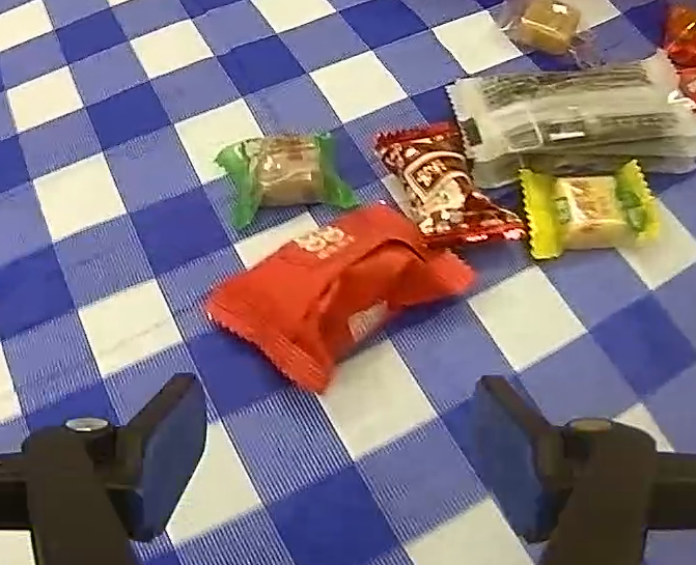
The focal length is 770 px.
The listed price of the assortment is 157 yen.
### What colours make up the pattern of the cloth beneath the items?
Blue and white

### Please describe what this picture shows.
The picture shows several individually wrapped sweets or snacks lying on a checked cloth, with the two jaws of a gripper visible at the lower edge.

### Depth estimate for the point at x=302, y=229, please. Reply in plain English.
The depth at the point at x=302, y=229 is 25.3 cm.

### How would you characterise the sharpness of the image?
Slightly soft and blurry

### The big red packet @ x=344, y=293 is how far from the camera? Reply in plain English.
Seen from the camera, the big red packet @ x=344, y=293 lies at a depth of 21.4 cm.

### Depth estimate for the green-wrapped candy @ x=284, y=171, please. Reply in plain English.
The z-distance from the camera to the green-wrapped candy @ x=284, y=171 is 25.0 cm.

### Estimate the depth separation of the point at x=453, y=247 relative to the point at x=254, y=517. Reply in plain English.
Seen from the camera, the point at x=453, y=247 lies further off than the point at x=254, y=517 by about 4.2 cm.

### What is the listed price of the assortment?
157 yen

